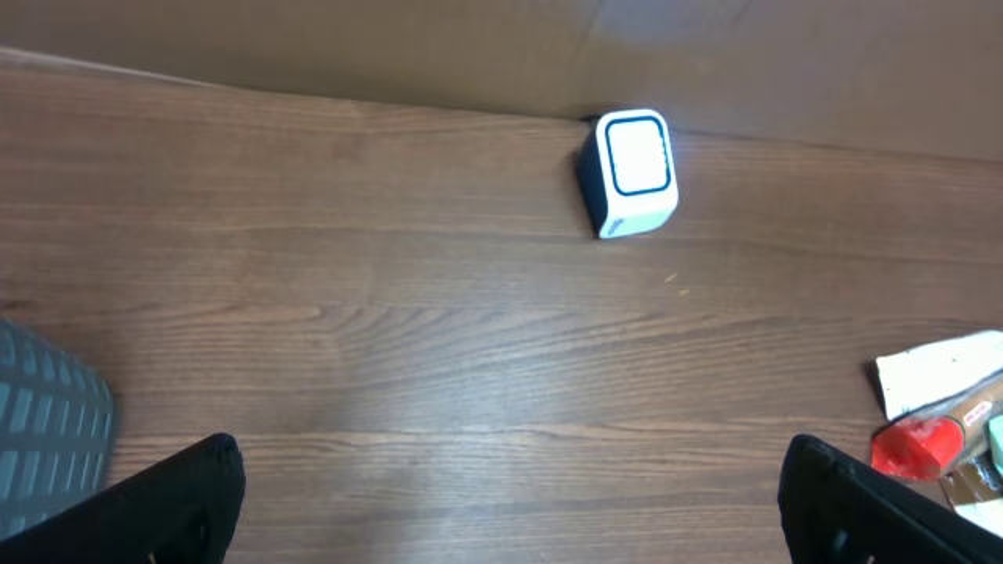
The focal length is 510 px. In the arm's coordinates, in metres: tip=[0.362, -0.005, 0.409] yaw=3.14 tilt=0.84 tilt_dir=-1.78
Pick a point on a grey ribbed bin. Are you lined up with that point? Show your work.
Grey ribbed bin: at (57, 408)
Spot straight below the gripper: (403, 471)
Offset right in the picture ≈ -0.240 m
Offset up in the picture ≈ 0.037 m
Picture right, in the arm's axes = (cos(yaw), sin(yaw)) = (cos(3.14), sin(3.14)) = (-1.000, 0.002)
Picture up, in the arm's axes = (-sin(yaw), cos(yaw)) = (-0.002, -1.000)
Move = offset right · picture right + offset up · picture up = -0.240 · (-1.000, 0.002) + 0.037 · (-0.002, -1.000) = (0.240, -0.037) m
Goal = tip + move = (0.362, -0.005) + (0.240, -0.037) = (0.602, -0.042) m
Length of the move = √(0.240² + (-0.037)²) = 0.243 m
Lined up (within 0.02 m)? 0.243 ≥ 0.02, so no
